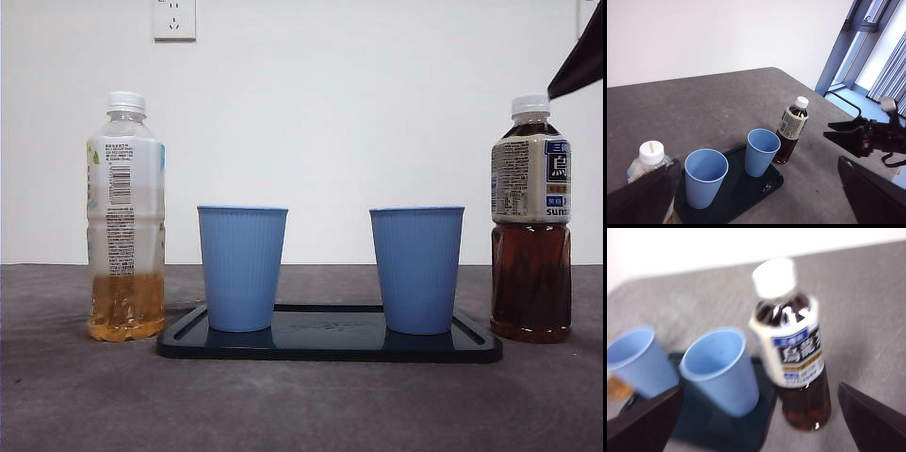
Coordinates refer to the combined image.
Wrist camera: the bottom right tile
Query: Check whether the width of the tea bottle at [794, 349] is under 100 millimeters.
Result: yes
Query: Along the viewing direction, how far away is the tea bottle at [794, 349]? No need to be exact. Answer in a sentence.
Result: The tea bottle at [794, 349] is at a depth of 174 millimeters.
